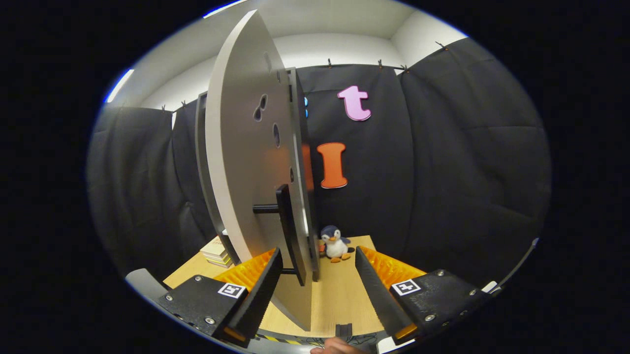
Q1. Next, the distance between point (411, 208) and point (402, 96). In meters, please.
A1. 0.824 m.

Q2. Which object, point (237, 288) or point (342, 66), has more distance to the camera?
A2. Point (342, 66).

Q3. Which sits closer to the camera, point (402, 96) or point (354, 280), in this frame?
A3. Point (354, 280).

Q4. How far is point (401, 193) from where the picture was taken? In meters, please.
A4. 0.896 m.

Q5. Taking 0.56 m as the threshold, is point (391, 240) beyond it from the camera? Write 1 for yes and 0 for no.
A5. 1

